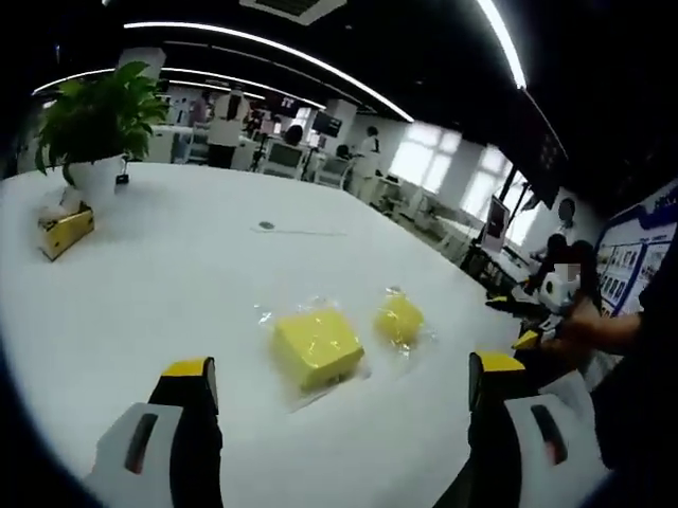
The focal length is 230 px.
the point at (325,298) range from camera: 36 cm.
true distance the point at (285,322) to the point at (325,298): 13 cm.
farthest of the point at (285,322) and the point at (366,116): The point at (366,116).
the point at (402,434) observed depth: 19 cm.
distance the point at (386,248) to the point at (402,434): 56 cm.
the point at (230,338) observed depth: 23 cm.
